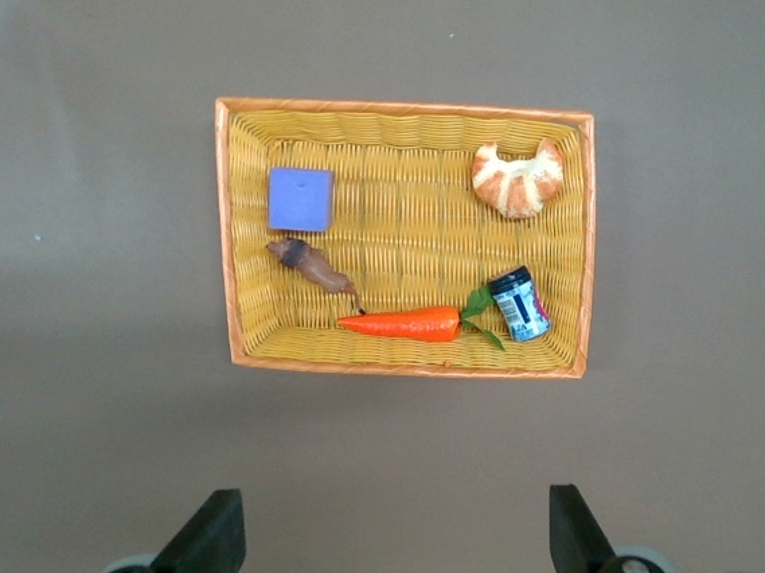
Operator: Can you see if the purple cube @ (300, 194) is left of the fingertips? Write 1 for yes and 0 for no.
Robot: 1
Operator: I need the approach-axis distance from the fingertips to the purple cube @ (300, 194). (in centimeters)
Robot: I'd say 39.9 cm.
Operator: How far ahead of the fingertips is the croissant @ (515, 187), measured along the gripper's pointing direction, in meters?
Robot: About 0.413 m along the axis.
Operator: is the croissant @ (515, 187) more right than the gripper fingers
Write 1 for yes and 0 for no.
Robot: 1
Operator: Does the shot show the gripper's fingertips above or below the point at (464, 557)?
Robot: The gripper's fingertips appear above the point at (464, 557) in the shot.
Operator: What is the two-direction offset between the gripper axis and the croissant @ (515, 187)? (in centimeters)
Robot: Move 10.3 cm right and 13.9 cm up.
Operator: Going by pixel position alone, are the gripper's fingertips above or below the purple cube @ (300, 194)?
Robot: In the image, the gripper's fingertips are below the purple cube @ (300, 194).
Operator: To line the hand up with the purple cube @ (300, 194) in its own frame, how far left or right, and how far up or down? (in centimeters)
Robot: It's 12.4 cm left and 13.0 cm up.
